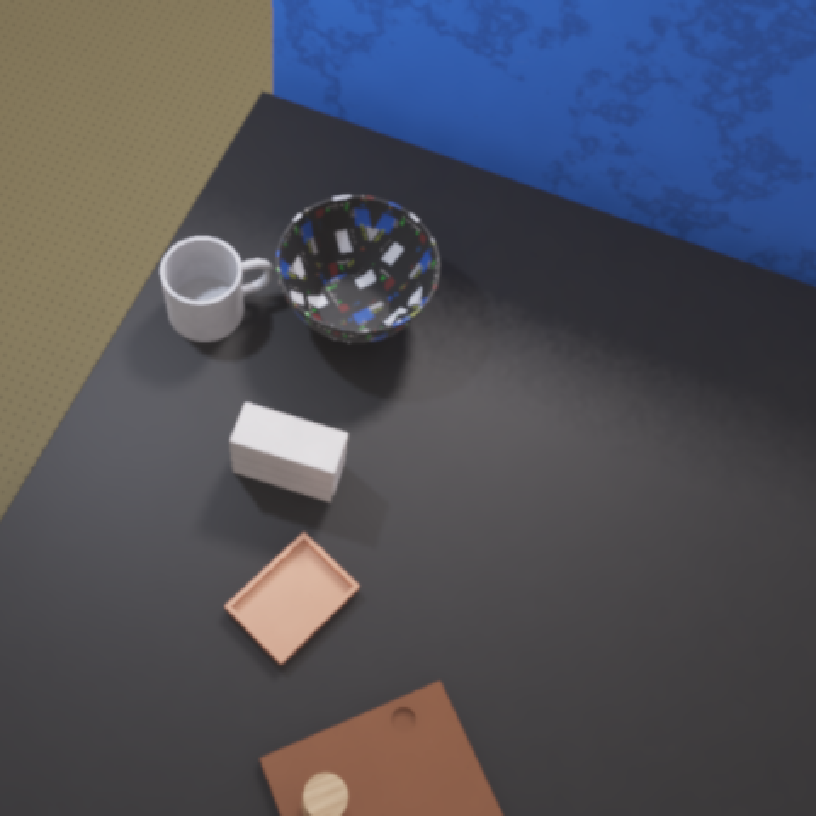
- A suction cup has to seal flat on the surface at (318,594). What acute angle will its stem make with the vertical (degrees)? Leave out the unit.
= 0
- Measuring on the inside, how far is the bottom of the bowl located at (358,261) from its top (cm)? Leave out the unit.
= 8.3
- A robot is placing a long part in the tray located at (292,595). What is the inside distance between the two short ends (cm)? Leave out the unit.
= 9.7
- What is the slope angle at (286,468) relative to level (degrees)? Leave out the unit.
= 89
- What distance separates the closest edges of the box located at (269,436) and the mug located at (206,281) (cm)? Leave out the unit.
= 11.9
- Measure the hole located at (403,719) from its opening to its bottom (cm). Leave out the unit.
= 0.5
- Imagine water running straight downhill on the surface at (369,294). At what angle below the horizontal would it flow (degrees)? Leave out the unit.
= 0
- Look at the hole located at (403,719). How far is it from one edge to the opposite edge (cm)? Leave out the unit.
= 2.3
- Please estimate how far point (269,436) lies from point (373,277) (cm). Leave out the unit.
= 26.5
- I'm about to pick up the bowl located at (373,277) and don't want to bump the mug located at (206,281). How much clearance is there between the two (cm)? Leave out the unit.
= 1.3
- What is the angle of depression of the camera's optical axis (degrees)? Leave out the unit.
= 62
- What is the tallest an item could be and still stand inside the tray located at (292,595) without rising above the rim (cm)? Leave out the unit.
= 0.9
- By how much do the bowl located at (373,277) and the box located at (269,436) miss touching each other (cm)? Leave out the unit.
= 10.2
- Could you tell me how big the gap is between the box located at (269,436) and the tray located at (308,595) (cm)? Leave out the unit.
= 4.3
